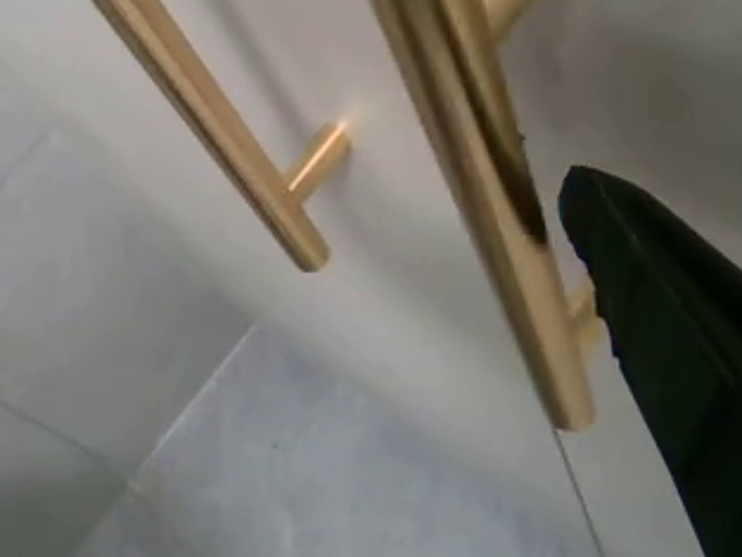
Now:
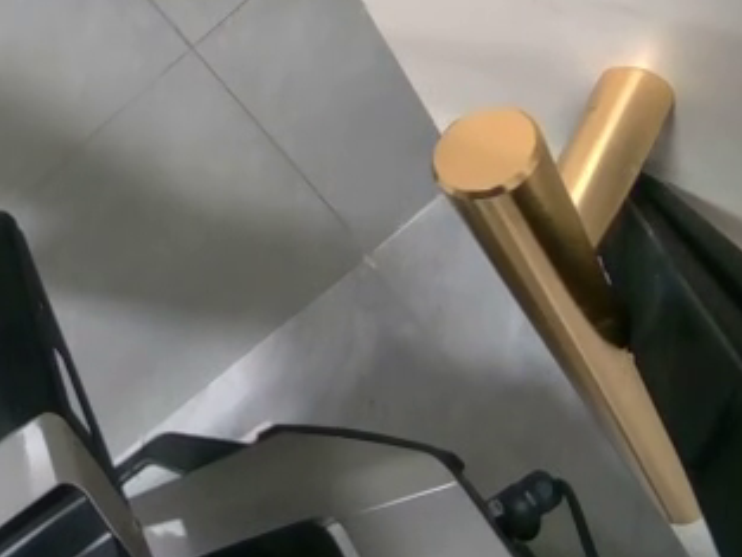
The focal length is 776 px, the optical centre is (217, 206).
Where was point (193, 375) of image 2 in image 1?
out of view
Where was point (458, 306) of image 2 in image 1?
[228, 524]
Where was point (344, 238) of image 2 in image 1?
[101, 472]
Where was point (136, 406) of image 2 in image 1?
out of view
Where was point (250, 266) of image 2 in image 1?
out of view
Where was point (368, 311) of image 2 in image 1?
[140, 546]
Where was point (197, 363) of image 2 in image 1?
out of view
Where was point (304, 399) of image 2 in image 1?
out of view
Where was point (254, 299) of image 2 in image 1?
out of view
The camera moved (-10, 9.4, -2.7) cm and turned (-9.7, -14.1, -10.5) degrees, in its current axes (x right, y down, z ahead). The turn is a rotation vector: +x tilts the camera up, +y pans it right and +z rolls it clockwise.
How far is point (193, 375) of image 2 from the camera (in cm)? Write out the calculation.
Same point in image 1: out of view, so can't triangulate
Depth ≈ 91.8 cm
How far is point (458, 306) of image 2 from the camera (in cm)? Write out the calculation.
Same point in image 1: (228, 524)
Lens distortion: small
Without the rotation = (228, 524) rotated by (9.7, 14.1, 10.5) degrees = (371, 399)
Disparity in y = 399 − 306 = 93 px
Pixels from centre = 399 − 206 = 193 px
Depth = (focal length × move down − pixels from centre × move ahead) ÷ disparity = (776 × 9.4 − 193 × (-2.7)) ÷ 93 = (7294.4 − (-521.1)) ÷ 93 = 7815.5 ÷ 93 = 84.0 cm
